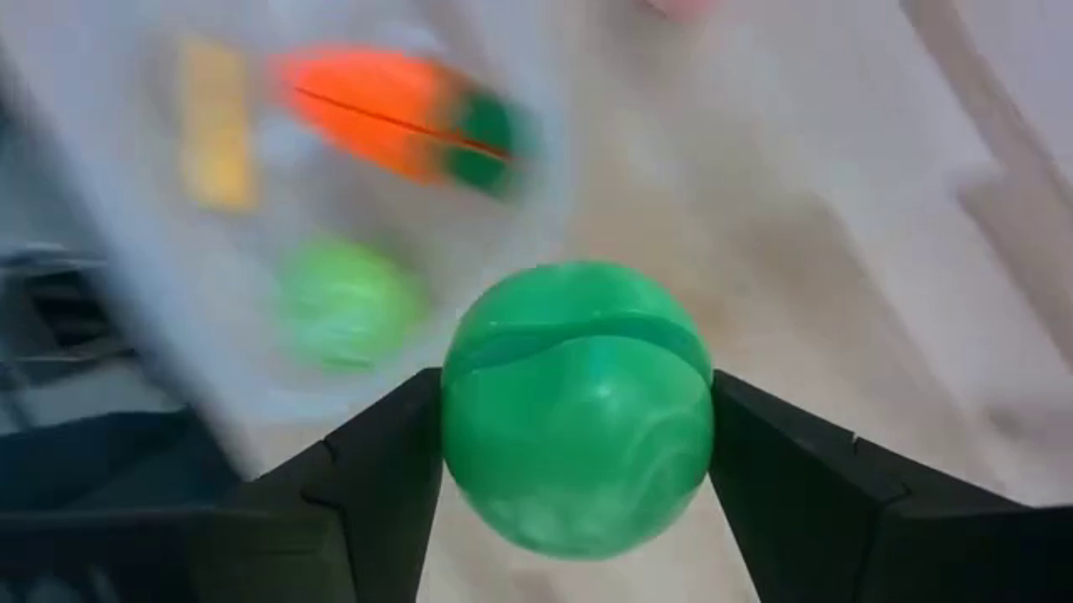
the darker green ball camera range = 79 millimeters
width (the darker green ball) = 44 millimeters
